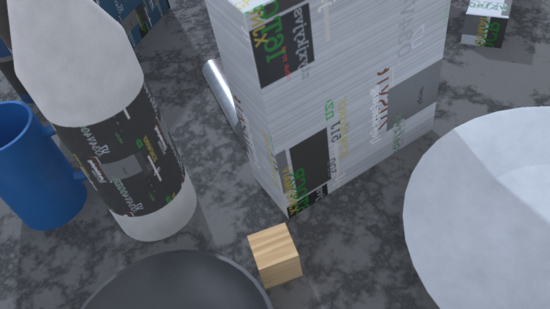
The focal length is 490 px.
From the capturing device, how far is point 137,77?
347 mm

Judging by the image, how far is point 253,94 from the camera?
0.346 m

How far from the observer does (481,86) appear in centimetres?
51.6

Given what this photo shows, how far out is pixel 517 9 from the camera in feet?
1.941

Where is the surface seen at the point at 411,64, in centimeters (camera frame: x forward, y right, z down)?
(40.0, 11.1, -7.4)

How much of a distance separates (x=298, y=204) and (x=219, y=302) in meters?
0.108

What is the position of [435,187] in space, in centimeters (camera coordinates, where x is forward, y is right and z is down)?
(42.4, 13.8, 2.8)

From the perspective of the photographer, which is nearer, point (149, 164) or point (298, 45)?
point (298, 45)

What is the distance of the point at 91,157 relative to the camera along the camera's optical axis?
0.360m

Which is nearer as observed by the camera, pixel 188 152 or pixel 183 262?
pixel 183 262

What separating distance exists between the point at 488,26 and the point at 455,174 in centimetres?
20.1

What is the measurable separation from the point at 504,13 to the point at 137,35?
445 mm

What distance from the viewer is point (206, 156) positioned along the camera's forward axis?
1.660ft

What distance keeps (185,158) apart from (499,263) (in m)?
0.305

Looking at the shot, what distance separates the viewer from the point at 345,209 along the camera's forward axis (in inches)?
17.30

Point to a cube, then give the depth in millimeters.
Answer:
(275, 255), 382 millimeters

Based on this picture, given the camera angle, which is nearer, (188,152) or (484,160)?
(484,160)

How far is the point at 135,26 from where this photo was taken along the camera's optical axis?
0.645m

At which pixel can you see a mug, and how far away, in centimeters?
(36,171), 42.4 centimeters
